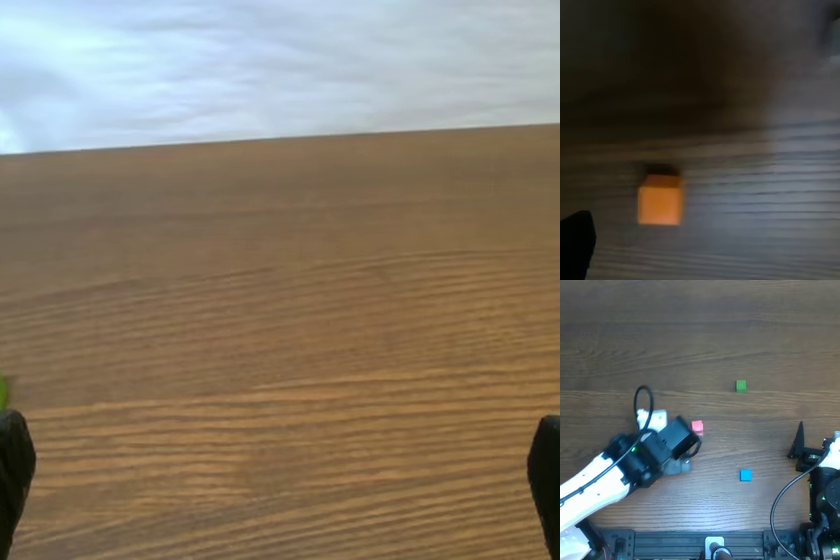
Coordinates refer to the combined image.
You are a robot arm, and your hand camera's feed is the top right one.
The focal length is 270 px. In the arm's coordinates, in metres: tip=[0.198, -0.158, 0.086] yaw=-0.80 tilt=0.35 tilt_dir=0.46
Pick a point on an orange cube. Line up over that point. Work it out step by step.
Orange cube: pixel (660, 204)
Where the gripper would land: (710, 161)
Offset right in the image: about -0.031 m
Offset up in the image: about -0.020 m
Image right, in the arm's axes = (cos(yaw), sin(yaw)) = (cos(-0.80), sin(-0.80)) = (0.697, -0.717)
Image up, in the arm's axes = (-sin(yaw), cos(yaw)) = (0.717, 0.697)
Move = offset right * image right + offset up * image up = -0.031 * (0.697, -0.717) + (-0.020) * (0.717, 0.697) = (-0.036, 0.008) m
New position = tip + move = (0.198, -0.158) + (-0.036, 0.008) = (0.162, -0.150) m
Length of the move = sqrt((-0.036)^2 + 0.008^2) = 0.037 m
Lined up before the move (within 0.02 m)? 0.037 >= 0.02, so no
